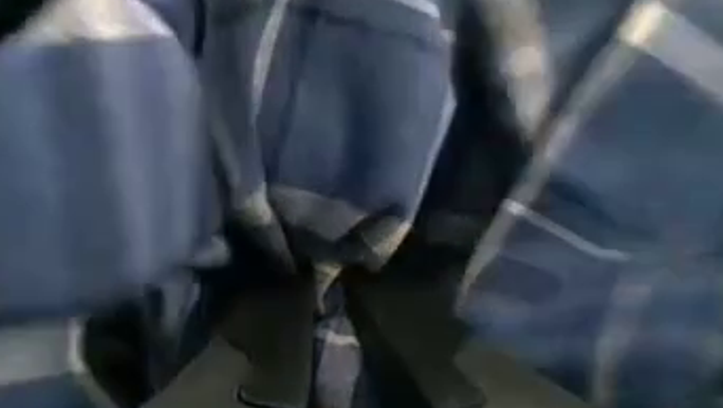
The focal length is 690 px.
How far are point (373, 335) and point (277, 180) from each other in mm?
22

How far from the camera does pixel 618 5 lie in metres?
0.095

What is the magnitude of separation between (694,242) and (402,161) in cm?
4.2

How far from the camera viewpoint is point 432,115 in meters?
0.087

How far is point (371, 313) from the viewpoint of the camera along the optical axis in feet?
0.268

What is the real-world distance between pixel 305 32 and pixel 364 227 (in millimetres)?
26

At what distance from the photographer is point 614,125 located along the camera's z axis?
3.71 inches

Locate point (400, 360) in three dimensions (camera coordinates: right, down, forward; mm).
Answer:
(4, 15, 71)

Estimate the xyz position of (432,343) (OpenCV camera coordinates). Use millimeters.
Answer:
(7, 15, 75)

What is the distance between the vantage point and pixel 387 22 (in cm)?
8.6

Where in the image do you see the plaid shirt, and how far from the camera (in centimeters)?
[309, 244], 9.1 centimeters

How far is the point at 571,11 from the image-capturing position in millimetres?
94

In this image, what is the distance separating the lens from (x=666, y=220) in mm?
99

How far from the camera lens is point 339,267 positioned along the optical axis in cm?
9.4
